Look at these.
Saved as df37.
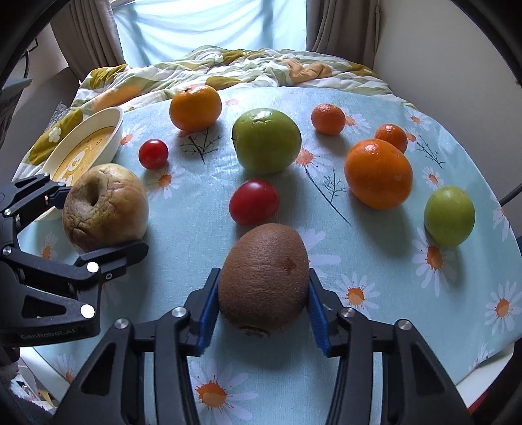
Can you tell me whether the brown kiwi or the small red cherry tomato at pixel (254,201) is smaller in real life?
the small red cherry tomato

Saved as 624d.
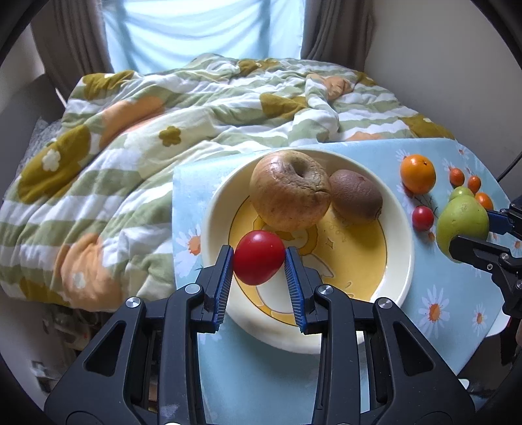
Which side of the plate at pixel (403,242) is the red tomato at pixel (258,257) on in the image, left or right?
left

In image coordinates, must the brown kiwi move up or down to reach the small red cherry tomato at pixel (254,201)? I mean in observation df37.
up

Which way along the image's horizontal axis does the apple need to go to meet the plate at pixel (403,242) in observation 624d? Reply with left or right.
right

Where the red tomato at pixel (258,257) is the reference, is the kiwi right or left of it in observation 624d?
right

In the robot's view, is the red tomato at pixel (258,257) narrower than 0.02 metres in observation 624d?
no

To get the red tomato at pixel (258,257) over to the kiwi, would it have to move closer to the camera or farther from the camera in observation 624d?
farther

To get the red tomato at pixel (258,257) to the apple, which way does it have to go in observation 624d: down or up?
up

